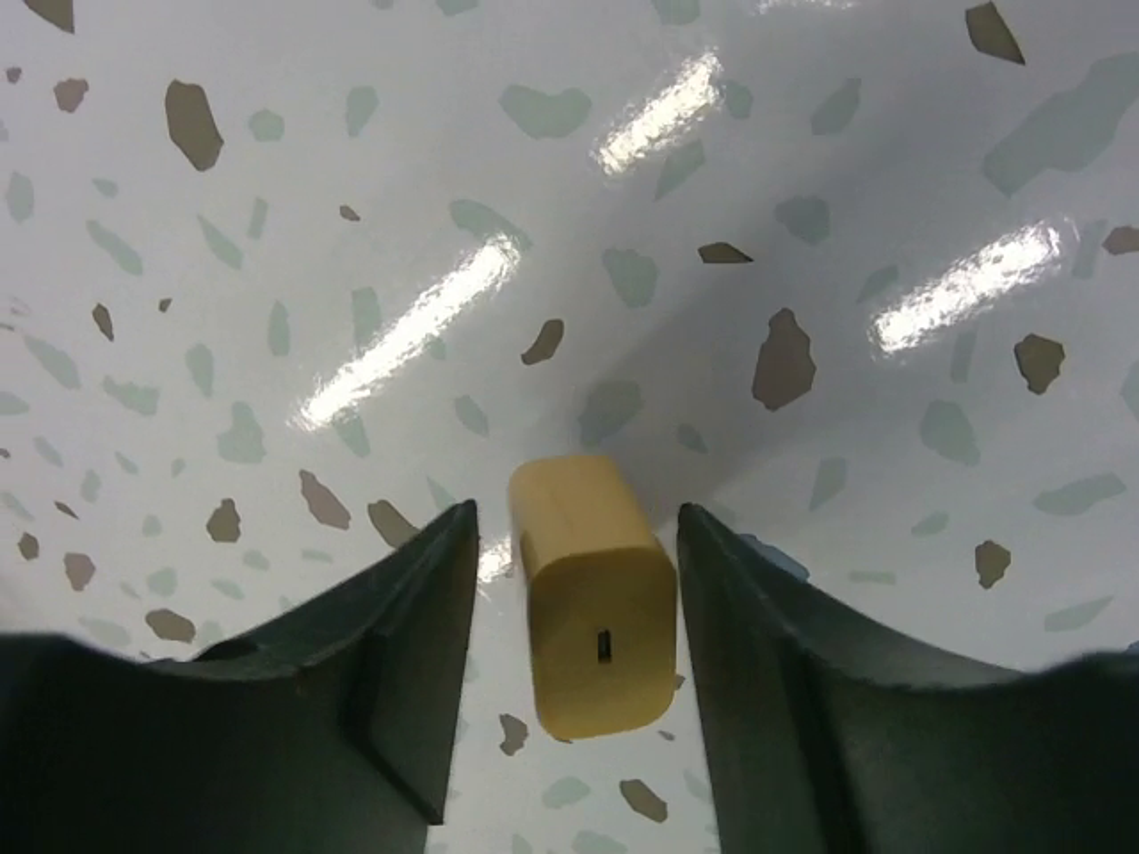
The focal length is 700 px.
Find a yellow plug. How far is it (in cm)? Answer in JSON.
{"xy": [598, 570], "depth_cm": 12.2}
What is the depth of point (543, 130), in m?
0.14
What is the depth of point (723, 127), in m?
0.13
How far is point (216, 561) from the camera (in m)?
0.23
